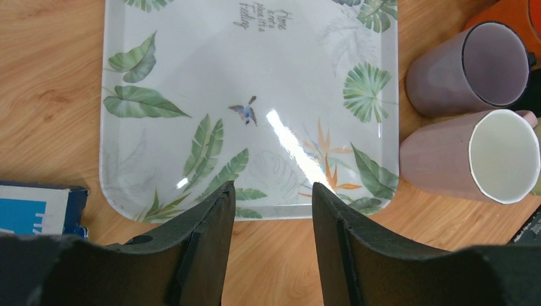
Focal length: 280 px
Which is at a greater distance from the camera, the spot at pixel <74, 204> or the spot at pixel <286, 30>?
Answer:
the spot at pixel <286, 30>
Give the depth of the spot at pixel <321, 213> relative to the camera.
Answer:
11.9 cm
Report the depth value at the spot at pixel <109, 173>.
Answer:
24.7 cm
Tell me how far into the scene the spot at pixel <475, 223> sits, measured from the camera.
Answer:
36.6 cm
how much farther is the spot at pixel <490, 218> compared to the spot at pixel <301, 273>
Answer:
7.1 cm
